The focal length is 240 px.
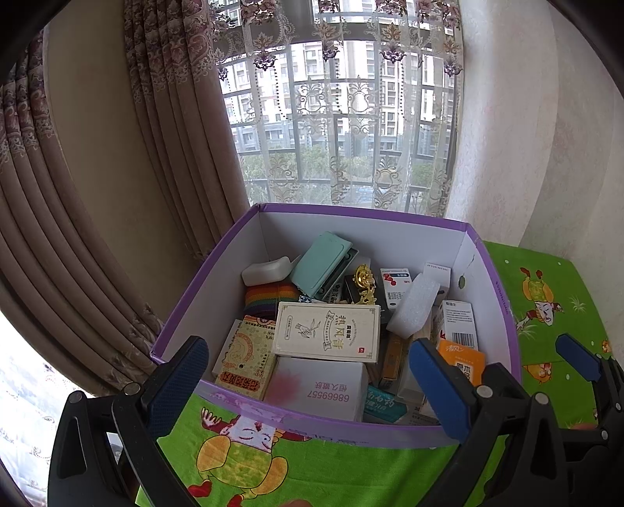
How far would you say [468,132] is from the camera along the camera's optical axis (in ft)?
2.013

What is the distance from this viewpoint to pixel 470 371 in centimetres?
16.1

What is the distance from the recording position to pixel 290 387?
20.1cm

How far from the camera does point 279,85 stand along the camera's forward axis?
56.4cm

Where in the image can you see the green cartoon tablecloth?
(351, 476)

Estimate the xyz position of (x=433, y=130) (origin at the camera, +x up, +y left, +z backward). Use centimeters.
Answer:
(42.0, -37.8, -56.8)

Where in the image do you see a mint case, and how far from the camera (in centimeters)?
(321, 263), 29.3 centimeters

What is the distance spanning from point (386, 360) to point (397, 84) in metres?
0.696

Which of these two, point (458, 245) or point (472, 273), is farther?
point (458, 245)

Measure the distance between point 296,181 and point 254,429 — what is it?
761 millimetres

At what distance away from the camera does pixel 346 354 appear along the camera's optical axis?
0.636 ft

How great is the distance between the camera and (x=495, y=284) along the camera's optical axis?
0.623ft

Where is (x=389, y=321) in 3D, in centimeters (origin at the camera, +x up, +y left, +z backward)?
(-5.5, -8.6, -24.3)

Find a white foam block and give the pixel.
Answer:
[415, 304]

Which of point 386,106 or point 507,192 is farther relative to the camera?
point 386,106

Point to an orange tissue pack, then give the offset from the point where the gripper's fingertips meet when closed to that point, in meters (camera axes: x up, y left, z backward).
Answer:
(464, 363), offset (-0.048, -0.138, -0.039)

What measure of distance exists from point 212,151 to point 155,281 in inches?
19.35

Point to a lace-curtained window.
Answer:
[343, 117]

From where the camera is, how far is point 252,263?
33.4 centimetres

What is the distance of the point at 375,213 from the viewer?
28.6cm

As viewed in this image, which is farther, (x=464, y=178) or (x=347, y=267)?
(x=464, y=178)

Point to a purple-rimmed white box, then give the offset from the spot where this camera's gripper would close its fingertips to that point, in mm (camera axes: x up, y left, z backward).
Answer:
[390, 218], offset (98, -101, -152)

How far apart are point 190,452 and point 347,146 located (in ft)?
2.658
